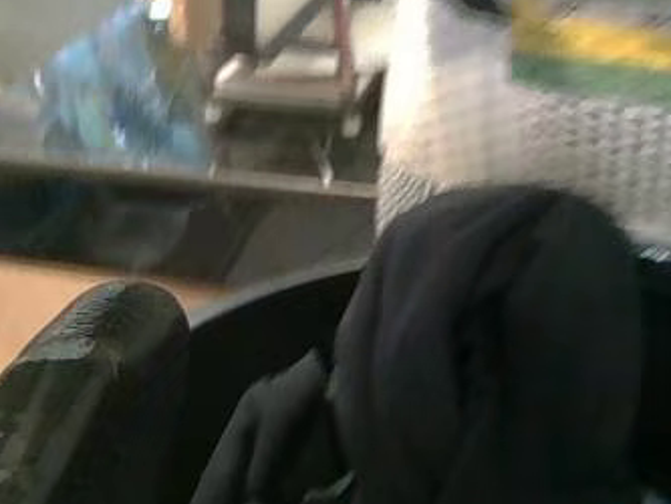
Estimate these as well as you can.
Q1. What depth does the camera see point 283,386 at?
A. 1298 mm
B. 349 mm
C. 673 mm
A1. B.

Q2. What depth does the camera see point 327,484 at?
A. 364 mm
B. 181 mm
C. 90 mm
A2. A.

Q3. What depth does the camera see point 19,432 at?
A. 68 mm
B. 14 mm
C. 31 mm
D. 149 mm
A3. A.

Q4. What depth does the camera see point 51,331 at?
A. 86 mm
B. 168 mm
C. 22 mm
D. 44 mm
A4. A.

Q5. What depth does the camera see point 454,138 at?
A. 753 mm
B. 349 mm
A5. B.

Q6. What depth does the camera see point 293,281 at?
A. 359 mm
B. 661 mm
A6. A.

